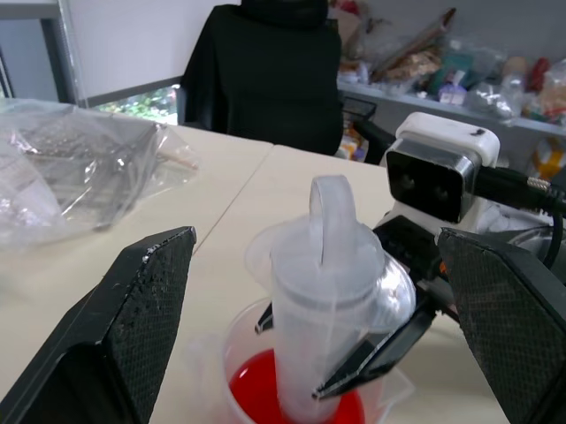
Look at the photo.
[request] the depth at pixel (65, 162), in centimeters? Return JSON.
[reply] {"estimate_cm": 36.1}
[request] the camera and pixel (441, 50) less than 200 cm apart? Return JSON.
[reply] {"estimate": true}
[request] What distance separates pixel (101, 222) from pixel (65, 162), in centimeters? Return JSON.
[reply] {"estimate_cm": 7.4}
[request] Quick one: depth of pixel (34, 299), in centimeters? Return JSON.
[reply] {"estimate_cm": 31.0}
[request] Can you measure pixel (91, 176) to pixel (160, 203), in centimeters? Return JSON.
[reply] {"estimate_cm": 9.5}
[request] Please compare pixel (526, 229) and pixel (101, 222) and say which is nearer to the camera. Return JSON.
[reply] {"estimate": "pixel (526, 229)"}
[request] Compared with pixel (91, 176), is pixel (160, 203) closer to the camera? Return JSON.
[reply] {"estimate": false}
